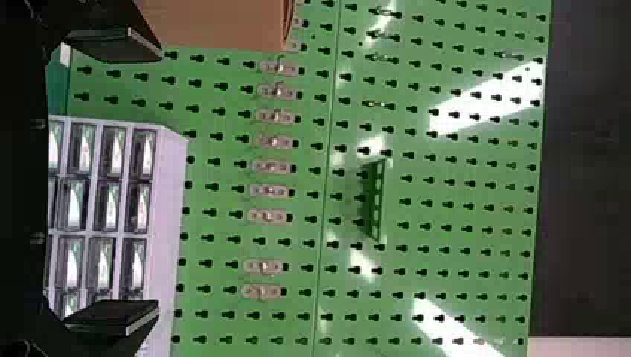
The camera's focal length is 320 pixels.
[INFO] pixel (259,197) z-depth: 0.736 meters
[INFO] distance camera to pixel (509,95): 0.831 meters
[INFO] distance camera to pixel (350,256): 0.766 meters
